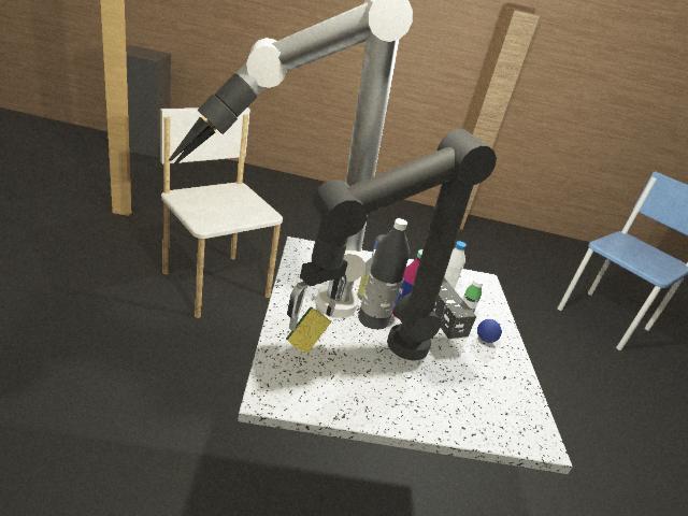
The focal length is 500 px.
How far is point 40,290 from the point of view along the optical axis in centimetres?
229.7

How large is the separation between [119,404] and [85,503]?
38.7 centimetres

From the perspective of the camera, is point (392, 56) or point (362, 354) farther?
point (362, 354)

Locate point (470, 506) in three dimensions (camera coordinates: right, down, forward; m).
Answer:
(0.449, 0.885, 1.788)

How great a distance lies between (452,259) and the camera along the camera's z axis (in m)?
1.520

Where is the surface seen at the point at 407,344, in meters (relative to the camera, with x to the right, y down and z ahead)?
(0.163, 0.220, 1.280)

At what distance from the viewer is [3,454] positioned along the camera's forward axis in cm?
162.5

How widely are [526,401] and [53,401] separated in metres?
1.622

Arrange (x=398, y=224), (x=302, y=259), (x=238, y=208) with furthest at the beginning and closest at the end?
(x=238, y=208) > (x=302, y=259) > (x=398, y=224)

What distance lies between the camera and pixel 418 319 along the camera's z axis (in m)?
1.214

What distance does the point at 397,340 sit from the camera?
50.62 inches

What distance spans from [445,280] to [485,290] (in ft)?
0.695

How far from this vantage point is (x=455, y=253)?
1.516m

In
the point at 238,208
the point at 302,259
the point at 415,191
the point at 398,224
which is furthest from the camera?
the point at 238,208

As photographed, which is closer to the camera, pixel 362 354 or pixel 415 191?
pixel 415 191

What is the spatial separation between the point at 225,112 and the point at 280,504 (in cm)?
126.2

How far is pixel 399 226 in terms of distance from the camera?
1.227m

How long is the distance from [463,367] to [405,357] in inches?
6.24

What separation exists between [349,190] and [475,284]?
0.593m

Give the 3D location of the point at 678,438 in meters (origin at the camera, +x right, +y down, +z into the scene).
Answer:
(1.523, 0.819, 2.287)

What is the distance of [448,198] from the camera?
106.6cm

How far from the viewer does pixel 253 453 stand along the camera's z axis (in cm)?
180.3
